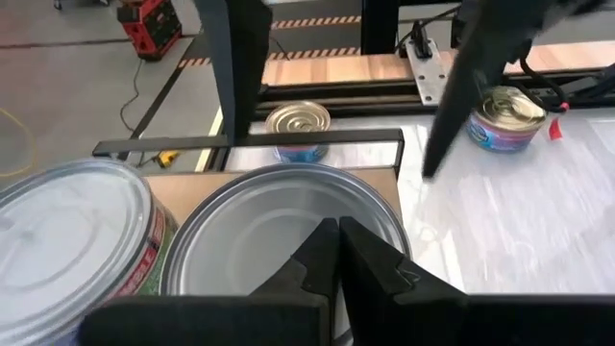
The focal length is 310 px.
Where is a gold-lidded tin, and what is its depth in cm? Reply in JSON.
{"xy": [506, 118], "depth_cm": 37.5}
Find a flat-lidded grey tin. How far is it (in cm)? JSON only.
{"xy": [242, 234], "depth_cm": 11.6}
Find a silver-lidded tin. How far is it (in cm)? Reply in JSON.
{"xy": [302, 116], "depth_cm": 41.2}
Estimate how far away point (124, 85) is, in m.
2.29
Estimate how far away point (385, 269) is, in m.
0.07
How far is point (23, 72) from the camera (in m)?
2.59
